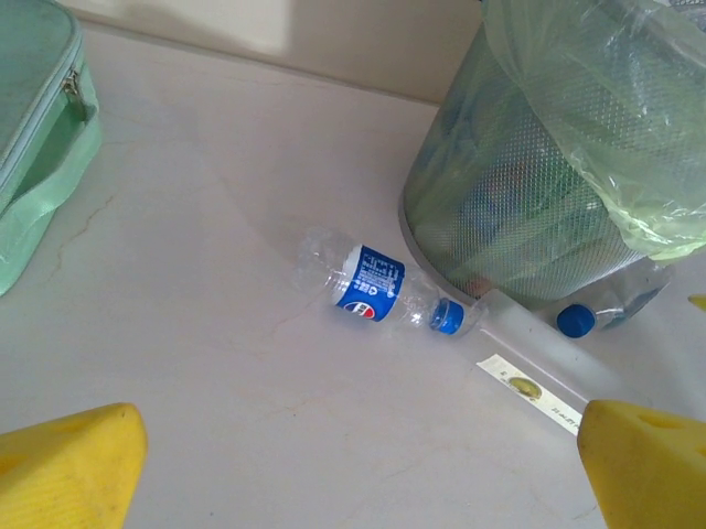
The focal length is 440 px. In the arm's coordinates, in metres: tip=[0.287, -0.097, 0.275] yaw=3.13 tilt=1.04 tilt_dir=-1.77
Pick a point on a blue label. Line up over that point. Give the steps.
Blue label: pixel (371, 294)
Going straight down, the gripper lands at: (251, 502)
Error right in the picture ≈ 0.073 m
Error up in the picture ≈ 0.148 m
Picture right, in the arm's axes = (cos(yaw), sin(yaw)) = (cos(3.13), sin(3.13)) = (-1.000, 0.012)
Picture up, in the arm's axes = (-sin(yaw), cos(yaw)) = (-0.012, -1.000)
Move = error right * picture right + error up * picture up = 0.073 * (-1.000, 0.012) + 0.148 * (-0.012, -1.000) = (-0.075, -0.147) m
Target = tip + move = (0.287, -0.097) + (-0.075, -0.147) = (0.212, -0.244) m
Length of the move = sqrt((-0.075)^2 + (-0.147)^2) = 0.165 m
Already lined up (within 0.02 m)? 0.165 >= 0.02, so no
